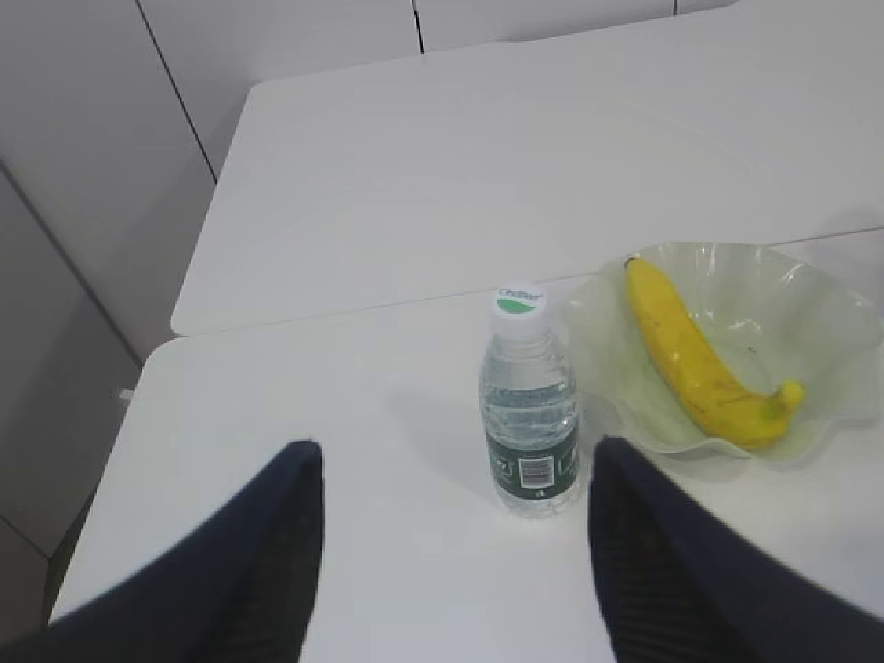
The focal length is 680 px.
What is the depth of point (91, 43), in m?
1.03
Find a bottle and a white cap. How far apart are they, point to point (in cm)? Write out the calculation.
Bottle: at (526, 383), depth ≈ 37.6 cm
White cap: at (520, 303), depth ≈ 35.0 cm
Offset across the image ≈ 4.5 cm
Depth offset = 37.6 - 35.0 = 2.6 cm
Total distance = √(offset across the image² + depth offset²) = √(4.5² + 2.6²) = 5.2 cm
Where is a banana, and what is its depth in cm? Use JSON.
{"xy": [750, 420], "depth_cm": 42.5}
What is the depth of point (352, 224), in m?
0.74
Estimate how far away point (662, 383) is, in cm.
51.9
